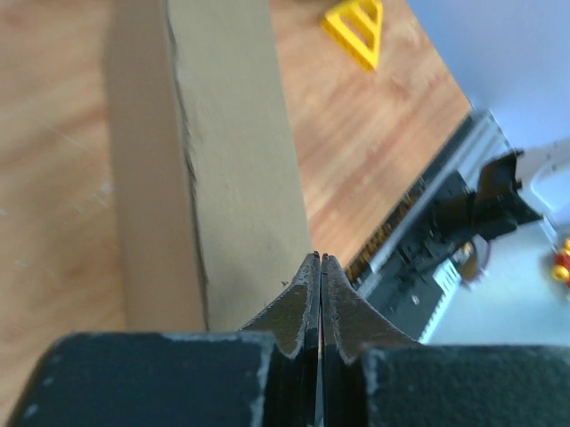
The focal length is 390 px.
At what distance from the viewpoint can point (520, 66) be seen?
2.056ft

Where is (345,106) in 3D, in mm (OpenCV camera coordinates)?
(79, -140, 498)

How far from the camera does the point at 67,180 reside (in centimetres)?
31.7

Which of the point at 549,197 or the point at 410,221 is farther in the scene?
the point at 410,221

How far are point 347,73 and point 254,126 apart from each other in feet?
1.214

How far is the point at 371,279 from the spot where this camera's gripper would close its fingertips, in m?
0.323

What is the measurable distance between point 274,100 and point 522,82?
2.079ft

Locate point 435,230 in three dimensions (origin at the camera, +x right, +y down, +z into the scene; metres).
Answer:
(0.210, 0.024, 0.516)

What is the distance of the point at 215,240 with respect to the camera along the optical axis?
16.9cm

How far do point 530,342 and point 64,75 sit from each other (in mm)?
719

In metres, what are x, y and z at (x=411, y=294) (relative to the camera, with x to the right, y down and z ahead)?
(0.161, 0.103, 0.472)

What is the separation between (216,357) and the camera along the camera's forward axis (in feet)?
0.110

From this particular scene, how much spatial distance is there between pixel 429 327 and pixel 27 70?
491 millimetres

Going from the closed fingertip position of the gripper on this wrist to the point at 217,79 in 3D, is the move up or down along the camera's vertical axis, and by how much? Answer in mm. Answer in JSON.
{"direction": "up", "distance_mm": 82}

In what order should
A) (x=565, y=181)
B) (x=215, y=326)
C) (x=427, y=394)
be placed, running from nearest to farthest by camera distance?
(x=427, y=394), (x=215, y=326), (x=565, y=181)

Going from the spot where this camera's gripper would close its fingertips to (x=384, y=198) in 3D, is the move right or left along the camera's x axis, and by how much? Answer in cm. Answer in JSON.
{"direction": "right", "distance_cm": 11.7}

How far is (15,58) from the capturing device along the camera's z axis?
321 millimetres

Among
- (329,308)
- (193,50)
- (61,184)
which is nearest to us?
(329,308)

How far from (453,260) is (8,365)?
50.8 centimetres

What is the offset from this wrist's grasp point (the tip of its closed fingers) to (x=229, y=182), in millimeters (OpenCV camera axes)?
(-39, -33, 30)

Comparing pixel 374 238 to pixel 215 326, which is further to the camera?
pixel 374 238

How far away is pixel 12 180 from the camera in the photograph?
0.984 ft

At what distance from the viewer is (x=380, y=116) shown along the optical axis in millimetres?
532

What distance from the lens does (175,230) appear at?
0.190 metres

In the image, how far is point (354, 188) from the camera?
0.471 metres

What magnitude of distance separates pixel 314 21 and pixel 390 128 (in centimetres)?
17.5

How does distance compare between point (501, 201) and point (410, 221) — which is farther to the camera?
point (410, 221)
